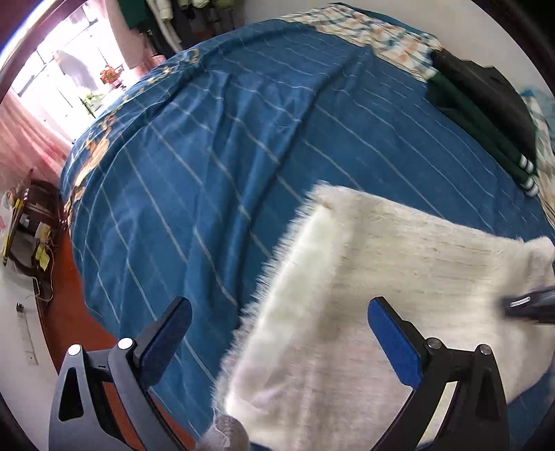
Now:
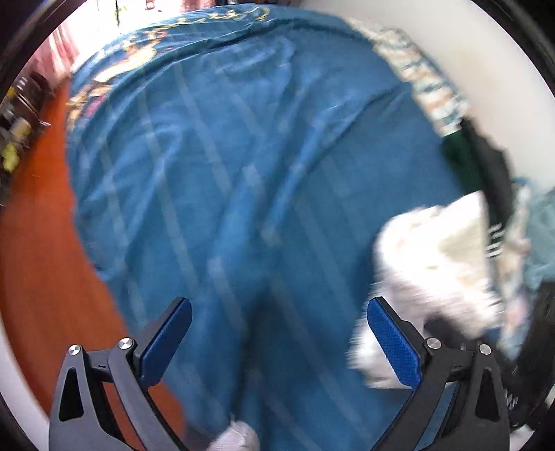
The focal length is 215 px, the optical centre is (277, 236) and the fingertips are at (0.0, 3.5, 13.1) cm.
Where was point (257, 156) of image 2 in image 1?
[199, 215]
